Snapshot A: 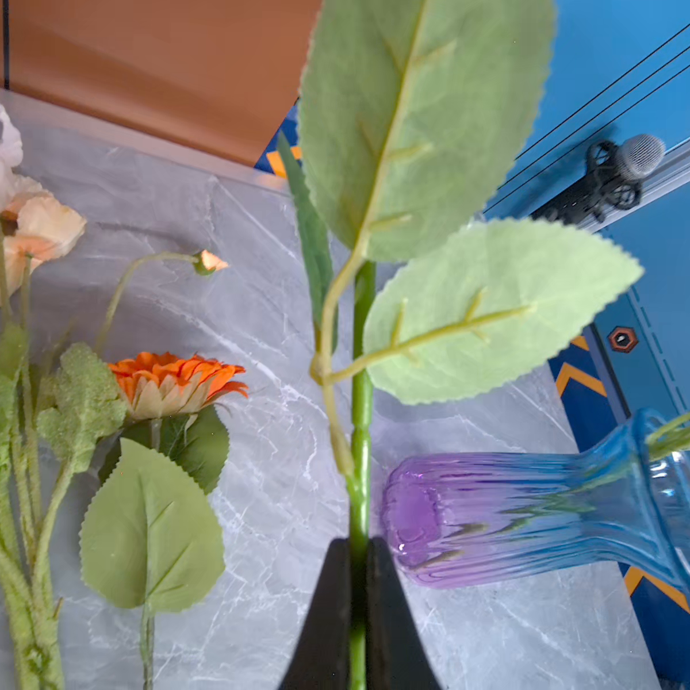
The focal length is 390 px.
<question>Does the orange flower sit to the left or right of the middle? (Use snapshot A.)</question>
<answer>left</answer>
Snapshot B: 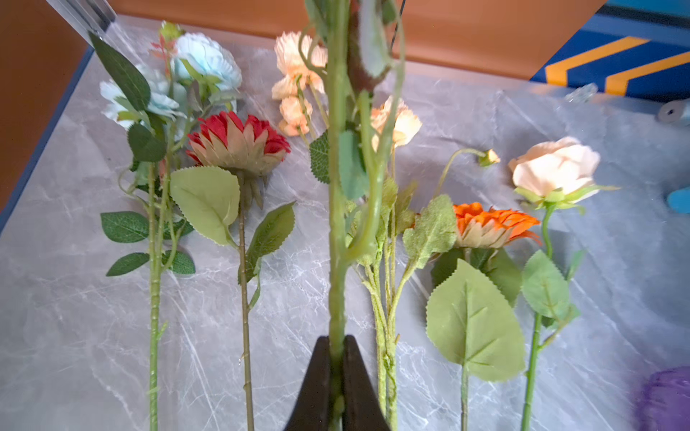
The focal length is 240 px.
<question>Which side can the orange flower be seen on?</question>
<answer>right</answer>
